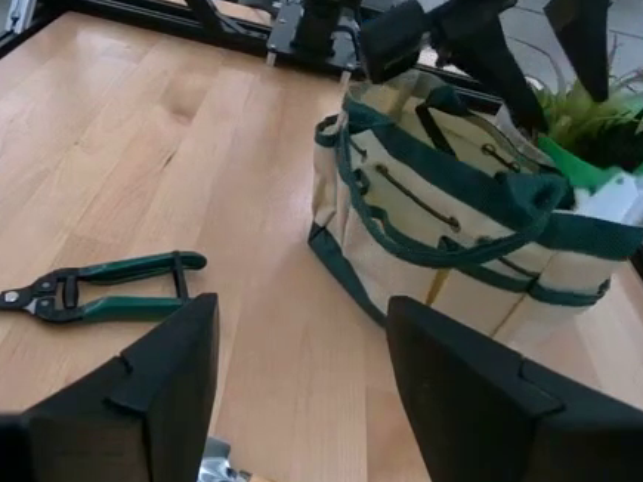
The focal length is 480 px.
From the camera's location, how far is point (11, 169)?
1.240ft

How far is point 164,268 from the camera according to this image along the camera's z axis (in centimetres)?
34.1

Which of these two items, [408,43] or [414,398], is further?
[408,43]

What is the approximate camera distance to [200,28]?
64.3cm

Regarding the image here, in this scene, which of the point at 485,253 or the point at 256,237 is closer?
the point at 485,253

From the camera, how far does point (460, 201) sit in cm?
27.5

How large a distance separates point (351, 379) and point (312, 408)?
0.037 metres

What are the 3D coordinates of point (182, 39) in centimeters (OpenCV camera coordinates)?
(-19.1, -27.8, 64.1)

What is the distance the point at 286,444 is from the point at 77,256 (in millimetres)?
198

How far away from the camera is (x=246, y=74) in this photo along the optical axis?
611mm

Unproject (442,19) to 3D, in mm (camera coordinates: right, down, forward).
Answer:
(68, -125, 281)

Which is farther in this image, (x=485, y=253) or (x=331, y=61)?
(x=331, y=61)

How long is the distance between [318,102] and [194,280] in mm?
339

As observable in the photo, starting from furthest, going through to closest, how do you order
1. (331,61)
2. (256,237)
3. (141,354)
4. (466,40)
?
(331,61) → (256,237) → (466,40) → (141,354)

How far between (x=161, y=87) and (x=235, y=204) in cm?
21.0

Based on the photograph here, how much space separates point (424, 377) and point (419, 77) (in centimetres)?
27.0

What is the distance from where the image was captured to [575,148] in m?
0.371

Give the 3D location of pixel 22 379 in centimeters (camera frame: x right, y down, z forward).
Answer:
(-17.4, 8.1, 26.1)

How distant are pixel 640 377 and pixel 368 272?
23.9 centimetres

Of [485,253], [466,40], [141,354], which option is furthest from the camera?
[466,40]

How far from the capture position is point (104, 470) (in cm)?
4.6

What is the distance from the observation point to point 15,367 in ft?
0.867

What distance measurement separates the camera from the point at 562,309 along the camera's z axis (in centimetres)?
29.5
